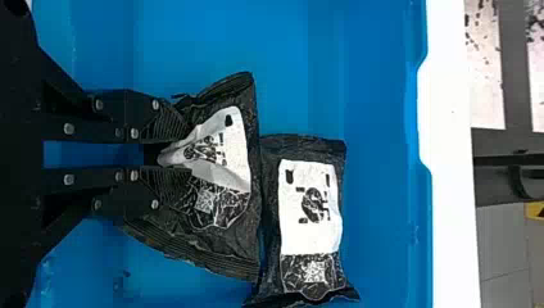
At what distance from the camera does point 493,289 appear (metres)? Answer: 1.51
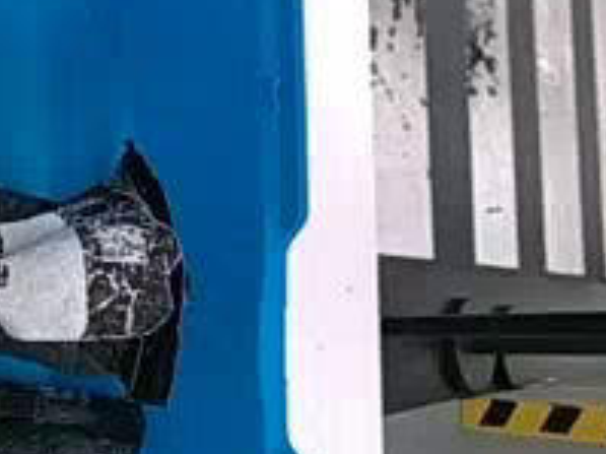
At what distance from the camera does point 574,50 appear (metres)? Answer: 3.68
